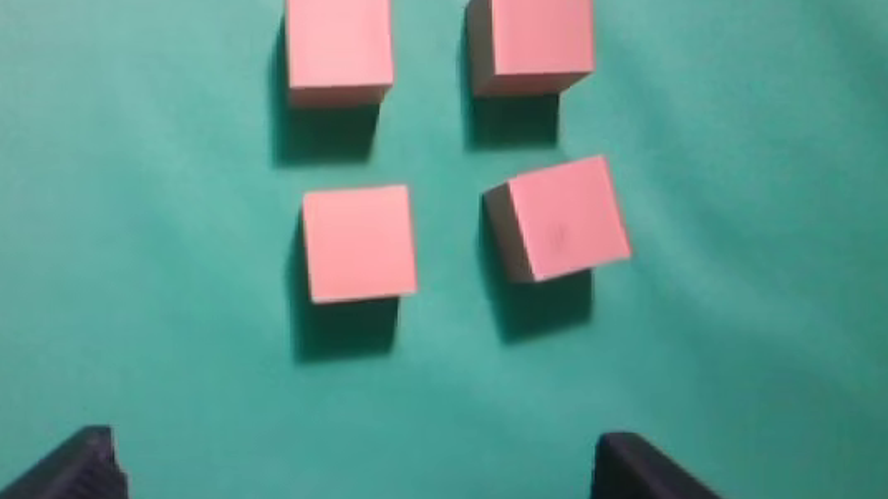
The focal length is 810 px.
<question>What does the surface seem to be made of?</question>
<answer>It seems to be made of fabric.</answer>
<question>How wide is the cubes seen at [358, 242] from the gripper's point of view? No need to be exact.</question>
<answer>3 cm</answer>
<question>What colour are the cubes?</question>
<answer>Pinkish red</answer>
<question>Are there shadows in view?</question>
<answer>Yes, there are dark shadows on the surface.</answer>
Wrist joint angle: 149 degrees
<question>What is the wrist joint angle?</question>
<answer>The wrist joint angle is 149 degrees.</answer>
